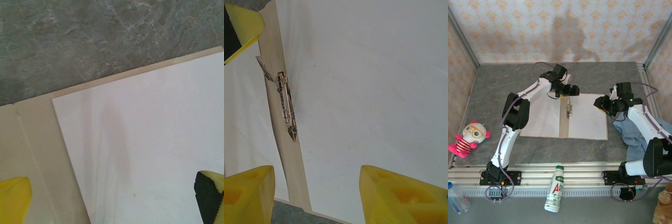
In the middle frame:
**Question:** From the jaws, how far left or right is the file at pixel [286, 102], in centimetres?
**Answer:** left: 4.5 centimeters

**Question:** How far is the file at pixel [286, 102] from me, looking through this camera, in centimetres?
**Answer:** 29.0 centimeters

